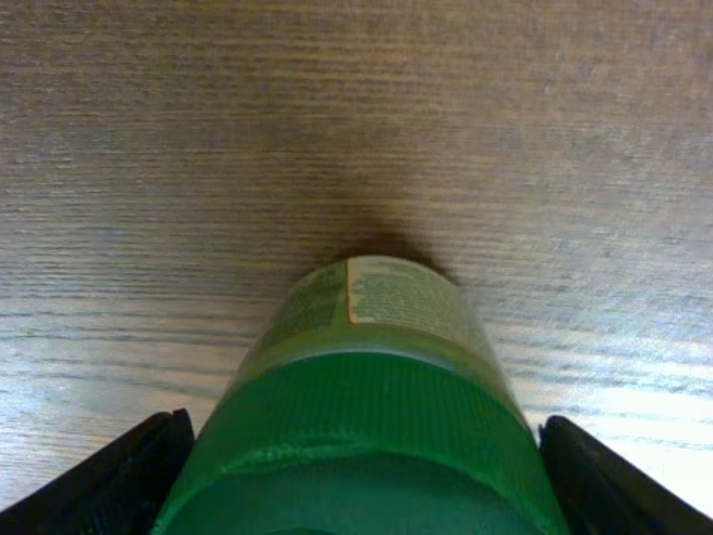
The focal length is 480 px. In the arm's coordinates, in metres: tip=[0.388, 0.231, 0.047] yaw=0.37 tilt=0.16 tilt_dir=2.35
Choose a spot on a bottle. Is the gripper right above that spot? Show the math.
Bottle: pixel (372, 388)
Going straight down, the gripper lands at: (364, 332)
Offset right in the image ≈ 0.004 m
Offset up in the image ≈ 0.020 m (measured parallel to the ground, though from here the point appears below the landing spot)
Image right, in the arm's axes = (cos(yaw), sin(yaw)) = (cos(0.37), sin(0.37)) = (0.932, 0.362)
Image up, in the arm's axes = (-sin(yaw), cos(yaw)) = (-0.362, 0.932)
Move = offset right × image right + offset up × image up = 0.004 × (0.932, 0.362) + 0.020 × (-0.362, 0.932) = (-0.004, 0.020) m
New position = tip + move = (0.388, 0.231) + (-0.004, 0.020) = (0.384, 0.251) m
Length of the move = √((-0.004)² + 0.020²) = 0.02040 m
Lined up (within 0.02 m)? 0.02040 ≥ 0.02, so no
